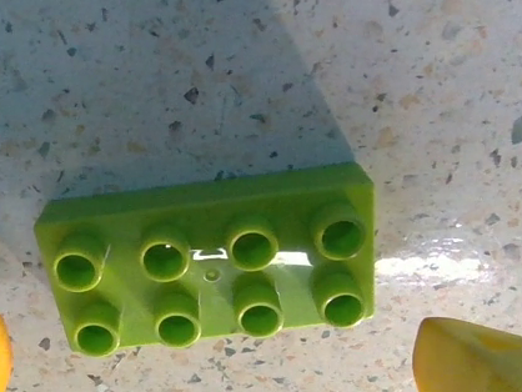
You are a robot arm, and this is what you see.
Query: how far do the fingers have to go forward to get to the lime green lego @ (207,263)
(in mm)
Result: The axial distance from the jaws to the lime green lego @ (207,263) is 6 millimetres.
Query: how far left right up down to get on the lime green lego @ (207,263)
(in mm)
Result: Before approaching the lime green lego @ (207,263), the arm must first move 1 millimetre to the left and 14 millimetres up.
